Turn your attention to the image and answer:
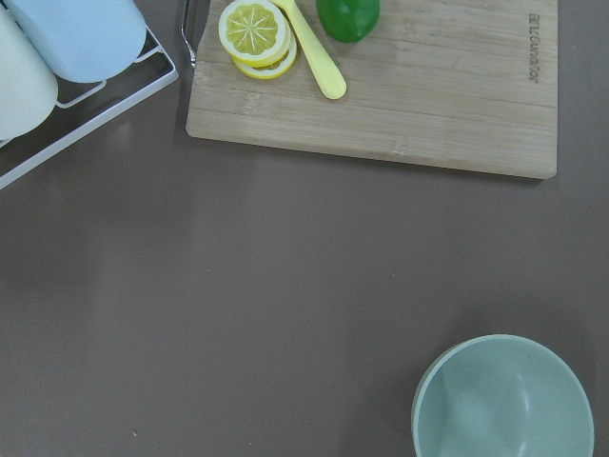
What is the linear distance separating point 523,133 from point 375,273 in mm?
185

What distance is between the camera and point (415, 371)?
1.234 ft

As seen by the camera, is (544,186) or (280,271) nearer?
(280,271)

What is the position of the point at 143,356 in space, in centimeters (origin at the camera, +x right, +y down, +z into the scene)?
(-13.2, 10.3, 36.2)

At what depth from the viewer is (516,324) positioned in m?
0.388

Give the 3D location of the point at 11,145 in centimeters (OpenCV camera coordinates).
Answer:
(-24.9, -7.3, 37.5)

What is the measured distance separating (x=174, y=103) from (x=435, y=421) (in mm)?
353

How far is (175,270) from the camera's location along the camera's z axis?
0.374 metres

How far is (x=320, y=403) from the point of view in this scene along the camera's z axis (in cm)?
36.6

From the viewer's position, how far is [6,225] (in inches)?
14.56

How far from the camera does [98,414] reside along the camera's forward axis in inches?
13.90

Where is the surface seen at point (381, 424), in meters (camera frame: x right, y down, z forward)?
(0.063, 0.160, 0.368)

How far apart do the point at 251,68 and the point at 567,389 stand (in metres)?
0.361

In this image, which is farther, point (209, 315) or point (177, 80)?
point (177, 80)

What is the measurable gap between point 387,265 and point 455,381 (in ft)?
0.368

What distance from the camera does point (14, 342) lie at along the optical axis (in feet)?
1.171

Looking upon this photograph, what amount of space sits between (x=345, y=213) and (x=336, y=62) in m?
0.135

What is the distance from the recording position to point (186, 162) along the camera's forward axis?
38.8 centimetres

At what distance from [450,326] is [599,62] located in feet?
0.985

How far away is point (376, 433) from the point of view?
366 mm
